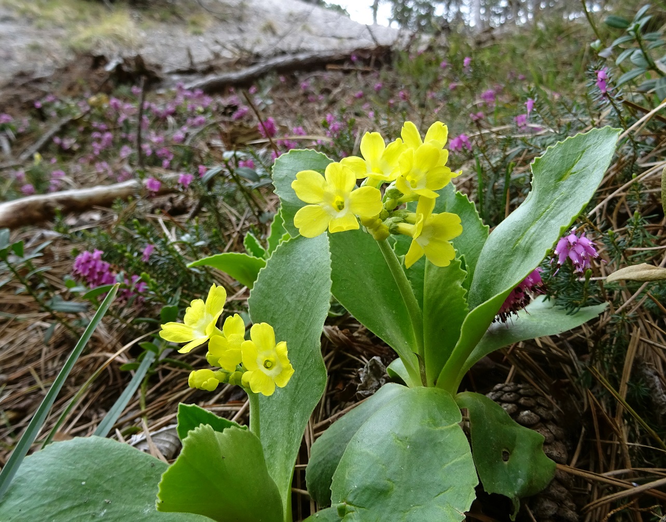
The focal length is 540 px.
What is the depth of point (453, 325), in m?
0.188
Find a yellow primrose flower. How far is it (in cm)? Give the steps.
Position in the image: (332, 200)
Endpoints: (299, 198), (381, 197)
Apparent size = √((381 − 299)² + (198 − 197)²) = 82 px
Real size ≈ 2.3 cm
Depth = focal length × real size ÷ apparent size = 540 × 2.3 ÷ 82 = 15.1 cm
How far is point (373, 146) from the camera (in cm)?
15.8
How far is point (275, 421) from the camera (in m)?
0.178
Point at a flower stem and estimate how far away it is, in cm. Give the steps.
Position in the image: (409, 304)
Endpoints: (387, 240), (426, 385)
Apparent size = √((426 − 387)² + (385 − 240)²) = 150 px
Real size ≈ 4.9 cm
Depth = focal length × real size ÷ apparent size = 540 × 4.9 ÷ 150 = 17.6 cm
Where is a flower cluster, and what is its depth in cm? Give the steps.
Position in the image: (386, 212)
Endpoints: (297, 194), (457, 174)
Apparent size = √((457 − 297)² + (194 − 174)²) = 161 px
Real size ≈ 4.6 cm
Depth = focal length × real size ÷ apparent size = 540 × 4.6 ÷ 161 = 15.4 cm
